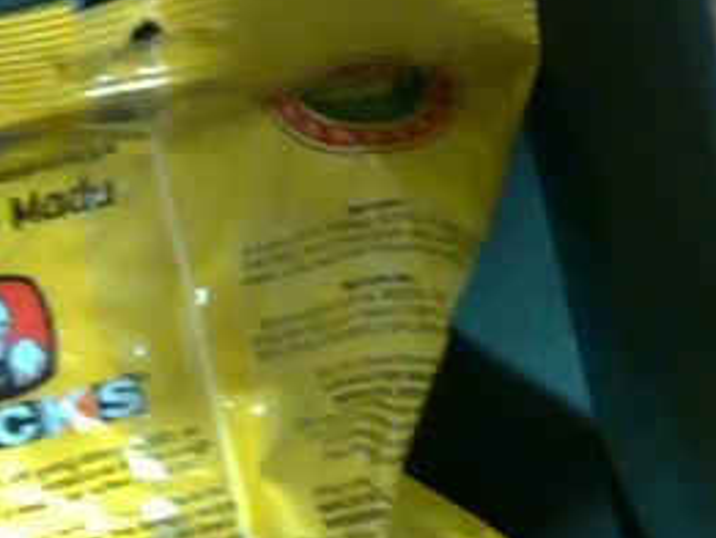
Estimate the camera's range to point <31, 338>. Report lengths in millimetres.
Estimated at 120 mm.
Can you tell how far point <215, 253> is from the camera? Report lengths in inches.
Around 4.7 in.
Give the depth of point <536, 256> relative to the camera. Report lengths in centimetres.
Point <536, 256> sits about 16.6 cm away.
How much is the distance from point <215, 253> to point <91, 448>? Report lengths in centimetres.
Somewhere around 3.1 cm.
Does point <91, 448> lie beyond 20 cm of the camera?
no
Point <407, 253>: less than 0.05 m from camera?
no
